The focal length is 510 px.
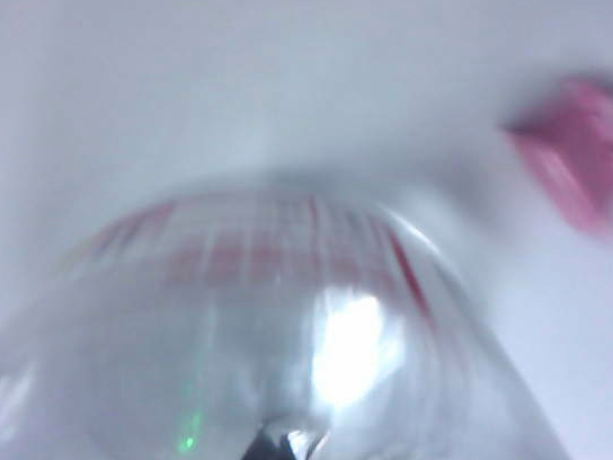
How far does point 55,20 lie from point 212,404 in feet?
0.28

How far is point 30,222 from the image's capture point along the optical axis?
0.10 metres

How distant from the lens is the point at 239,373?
0.387ft

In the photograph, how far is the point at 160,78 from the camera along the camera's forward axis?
0.09 m

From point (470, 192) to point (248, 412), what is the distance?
7.2 cm

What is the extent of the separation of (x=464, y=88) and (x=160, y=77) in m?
0.06

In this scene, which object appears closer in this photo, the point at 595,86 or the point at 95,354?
the point at 595,86

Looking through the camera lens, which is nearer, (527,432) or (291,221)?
(291,221)

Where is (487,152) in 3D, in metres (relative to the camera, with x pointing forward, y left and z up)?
(0.100, -0.036, 0.015)

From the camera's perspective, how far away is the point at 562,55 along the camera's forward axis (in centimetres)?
9.3

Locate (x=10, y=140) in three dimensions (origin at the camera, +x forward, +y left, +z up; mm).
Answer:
(97, 54, 16)

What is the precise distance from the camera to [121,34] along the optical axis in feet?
0.29

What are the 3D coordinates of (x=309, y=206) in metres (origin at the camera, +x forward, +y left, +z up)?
(0.103, -0.001, 0.005)

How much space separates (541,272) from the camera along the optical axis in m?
0.11

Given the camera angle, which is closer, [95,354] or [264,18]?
[264,18]

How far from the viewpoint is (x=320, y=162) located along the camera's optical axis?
0.328ft

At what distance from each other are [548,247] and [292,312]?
5.8 centimetres

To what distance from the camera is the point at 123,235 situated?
0.10 m

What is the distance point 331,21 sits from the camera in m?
0.09

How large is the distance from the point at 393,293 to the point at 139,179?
0.06m

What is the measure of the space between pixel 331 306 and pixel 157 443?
5.7 cm
